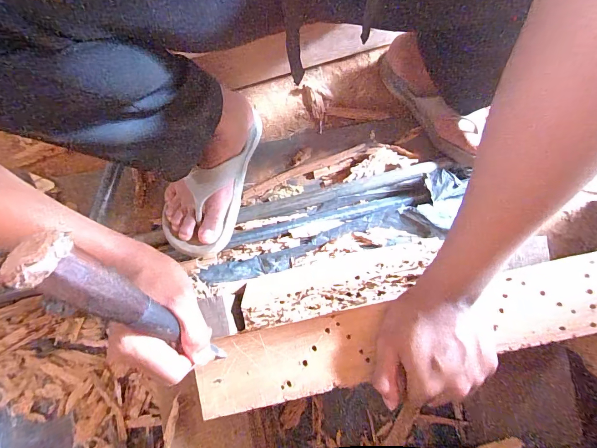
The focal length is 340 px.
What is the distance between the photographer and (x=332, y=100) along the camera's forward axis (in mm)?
609

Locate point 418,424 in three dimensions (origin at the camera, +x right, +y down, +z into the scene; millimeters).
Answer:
(166, 277, 457)

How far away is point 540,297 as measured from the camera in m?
0.330

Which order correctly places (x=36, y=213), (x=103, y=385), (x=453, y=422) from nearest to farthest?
(x=36, y=213) < (x=453, y=422) < (x=103, y=385)

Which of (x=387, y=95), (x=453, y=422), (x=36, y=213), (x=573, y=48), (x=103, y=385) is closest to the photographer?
(x=573, y=48)

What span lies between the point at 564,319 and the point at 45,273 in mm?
439

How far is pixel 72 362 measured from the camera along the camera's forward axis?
52.4 cm

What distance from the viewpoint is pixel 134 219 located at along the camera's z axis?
549 millimetres

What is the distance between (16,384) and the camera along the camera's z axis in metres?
0.525

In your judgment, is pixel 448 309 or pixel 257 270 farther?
pixel 257 270

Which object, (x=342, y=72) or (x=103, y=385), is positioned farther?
(x=342, y=72)

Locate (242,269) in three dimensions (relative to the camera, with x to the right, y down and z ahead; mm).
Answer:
(-87, 71, 534)

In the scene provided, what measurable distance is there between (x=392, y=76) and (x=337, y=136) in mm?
141

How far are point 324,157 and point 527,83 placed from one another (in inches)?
15.44

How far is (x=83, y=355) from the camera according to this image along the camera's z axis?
52.7cm

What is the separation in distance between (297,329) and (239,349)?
0.210 feet

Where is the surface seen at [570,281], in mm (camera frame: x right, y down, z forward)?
(279, 59, 332)

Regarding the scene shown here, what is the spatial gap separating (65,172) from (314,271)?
1.594ft

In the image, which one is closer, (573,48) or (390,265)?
(573,48)

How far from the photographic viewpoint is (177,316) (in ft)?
0.953

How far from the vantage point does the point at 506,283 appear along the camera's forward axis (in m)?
0.337

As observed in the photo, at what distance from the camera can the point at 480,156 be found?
0.239 meters

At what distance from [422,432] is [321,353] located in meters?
0.244
